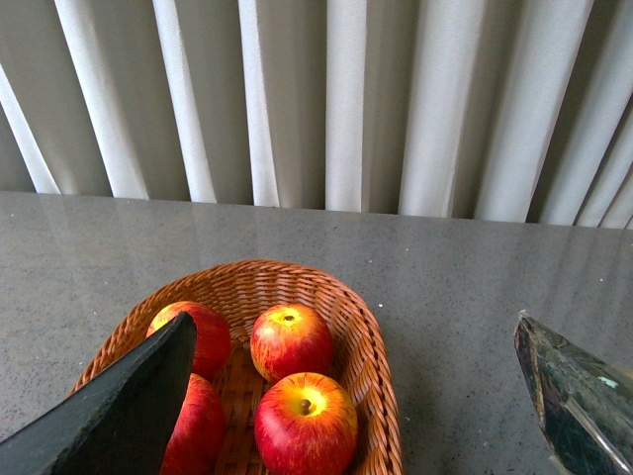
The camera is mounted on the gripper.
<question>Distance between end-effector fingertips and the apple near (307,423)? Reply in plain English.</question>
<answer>177 millimetres from the fingertips.</answer>
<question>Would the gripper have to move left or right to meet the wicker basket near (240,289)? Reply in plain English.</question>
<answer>Looks like left.</answer>
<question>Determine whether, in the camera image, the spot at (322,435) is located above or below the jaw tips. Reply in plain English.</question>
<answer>The spot at (322,435) appears below the jaw tips in the camera image.</answer>
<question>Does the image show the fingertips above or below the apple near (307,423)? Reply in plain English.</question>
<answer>In the image, the fingertips are above the apple near (307,423).</answer>
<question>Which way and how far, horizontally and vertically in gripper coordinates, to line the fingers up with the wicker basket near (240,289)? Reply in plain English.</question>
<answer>Move 89 millimetres to the left and 186 millimetres down.</answer>
